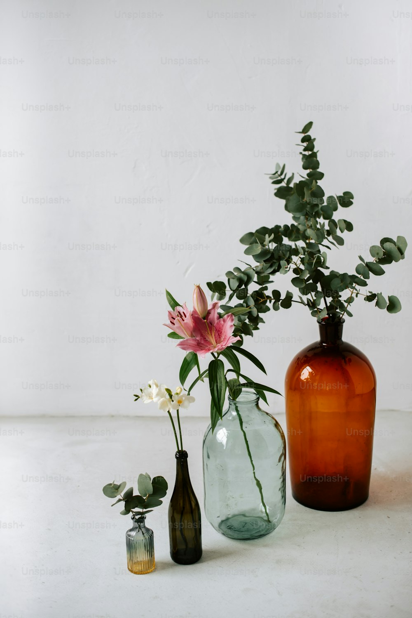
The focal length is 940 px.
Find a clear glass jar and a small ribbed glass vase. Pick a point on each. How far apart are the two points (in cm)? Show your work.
Clear glass jar: at (245, 471), depth ~ 224.7 cm
Small ribbed glass vase: at (140, 547), depth ~ 214.8 cm
Offset in the image plane ~ 28.9 cm
Depth offset = 224.7 - 214.8 = 9.9 cm
Total distance = sqrt(offset in the image plane**2 + depth offset**2) = sqrt(28.9**2 + 9.9**2) = 30.5 cm
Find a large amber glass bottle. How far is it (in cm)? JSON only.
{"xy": [329, 422], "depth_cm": 237.5}
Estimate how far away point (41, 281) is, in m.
3.157
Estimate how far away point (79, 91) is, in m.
3.021
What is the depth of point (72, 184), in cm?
307.6
